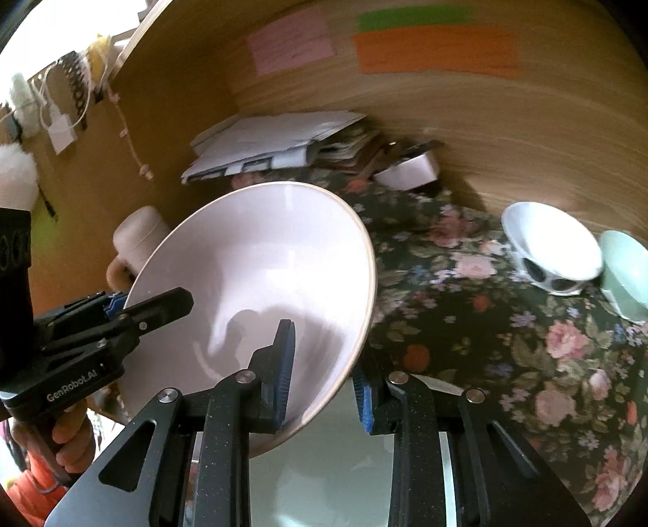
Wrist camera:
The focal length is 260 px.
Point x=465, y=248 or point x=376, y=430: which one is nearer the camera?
Point x=376, y=430

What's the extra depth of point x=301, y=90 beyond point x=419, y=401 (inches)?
10.5 in

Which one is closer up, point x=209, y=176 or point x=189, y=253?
Point x=189, y=253

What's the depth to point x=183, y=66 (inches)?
11.3 in

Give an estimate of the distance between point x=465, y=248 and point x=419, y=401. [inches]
10.6 in

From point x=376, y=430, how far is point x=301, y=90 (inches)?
16.4 in

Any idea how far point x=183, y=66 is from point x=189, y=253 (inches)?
14.9 in

